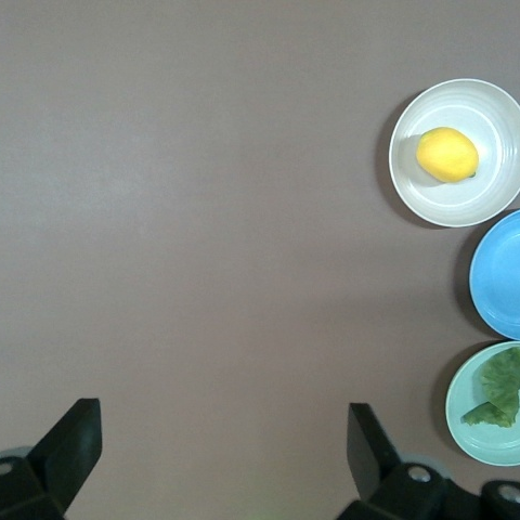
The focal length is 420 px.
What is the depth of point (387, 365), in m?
0.63
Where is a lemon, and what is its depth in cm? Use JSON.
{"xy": [446, 152], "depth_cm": 52.9}
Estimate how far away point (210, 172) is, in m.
0.59
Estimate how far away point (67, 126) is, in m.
0.58
